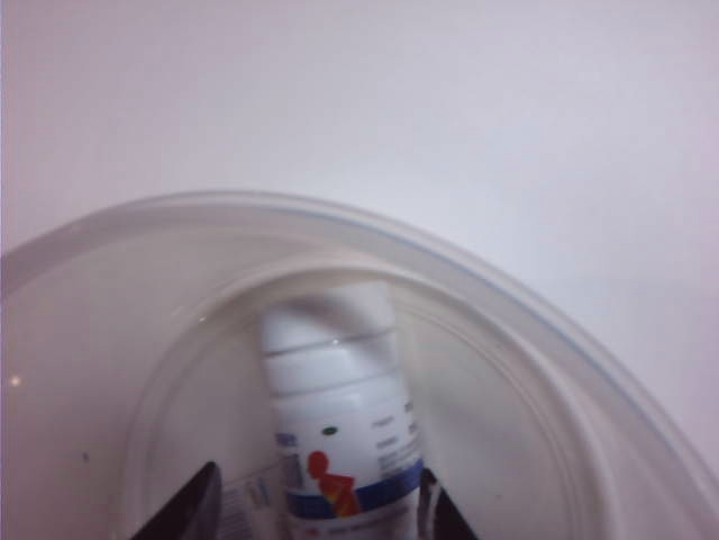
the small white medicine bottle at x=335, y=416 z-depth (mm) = 101
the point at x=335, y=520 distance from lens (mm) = 101
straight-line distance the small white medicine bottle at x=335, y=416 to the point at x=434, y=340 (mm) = 43
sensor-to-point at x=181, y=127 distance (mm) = 155
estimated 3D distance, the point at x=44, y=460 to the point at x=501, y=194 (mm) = 162
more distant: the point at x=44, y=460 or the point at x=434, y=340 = point at x=44, y=460
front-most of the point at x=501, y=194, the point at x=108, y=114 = point at x=501, y=194
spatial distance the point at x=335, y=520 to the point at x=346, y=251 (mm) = 68
